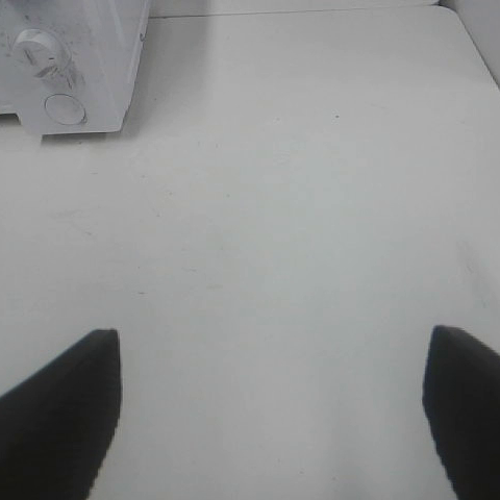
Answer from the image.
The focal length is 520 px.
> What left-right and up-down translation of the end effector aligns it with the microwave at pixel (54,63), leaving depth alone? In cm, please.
left 17.3cm, up 4.6cm
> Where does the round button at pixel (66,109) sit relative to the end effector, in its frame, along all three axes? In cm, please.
left 18.4cm, up 0.2cm, forward 39.9cm
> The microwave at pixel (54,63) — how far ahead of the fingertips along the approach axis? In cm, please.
35.7cm
